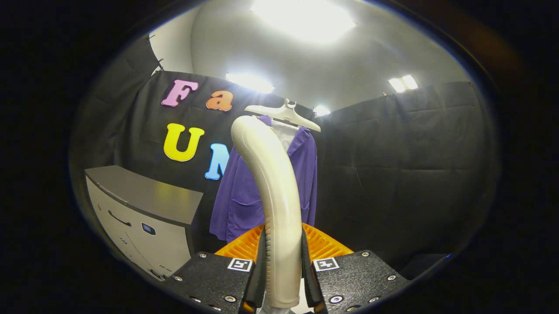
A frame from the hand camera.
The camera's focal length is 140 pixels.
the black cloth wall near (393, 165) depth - 0.632 m
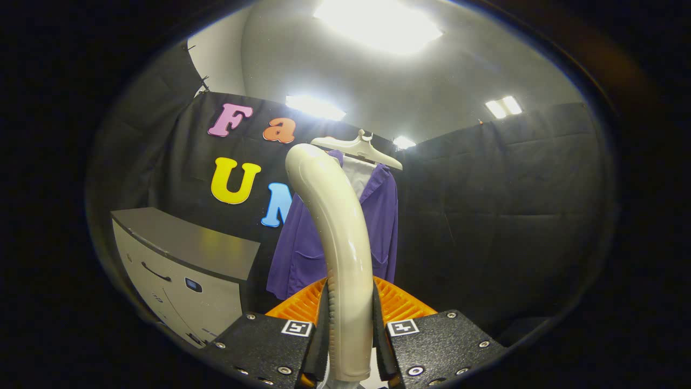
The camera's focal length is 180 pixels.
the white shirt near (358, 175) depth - 0.632 m
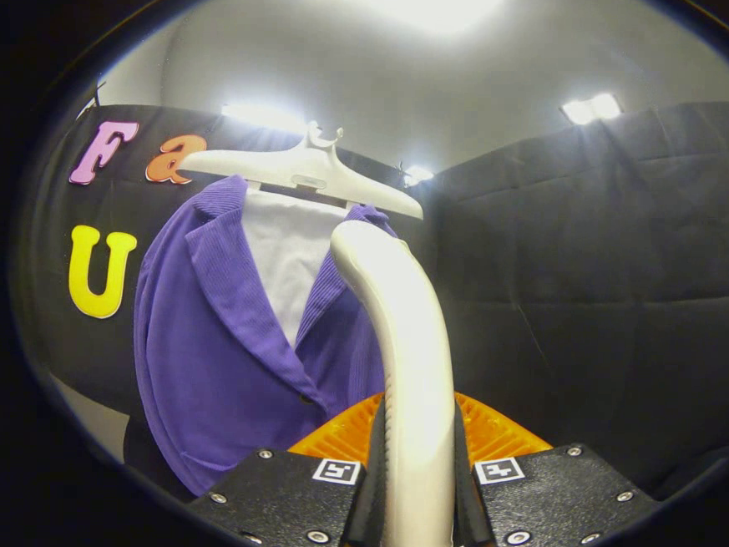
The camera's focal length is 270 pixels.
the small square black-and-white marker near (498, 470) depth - 0.053 m
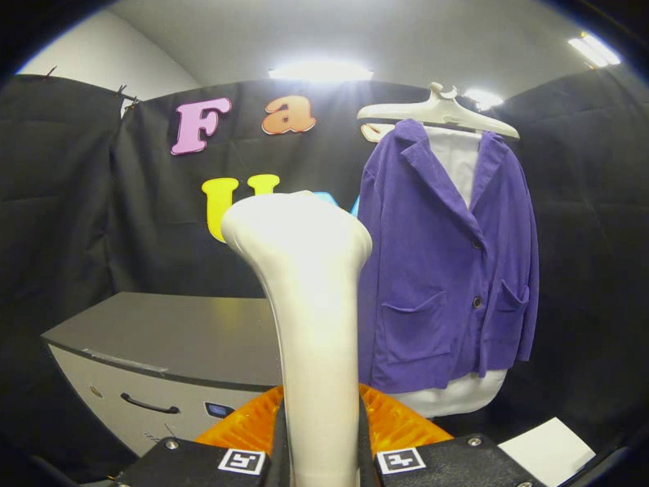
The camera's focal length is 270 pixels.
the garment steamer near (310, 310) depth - 0.116 m
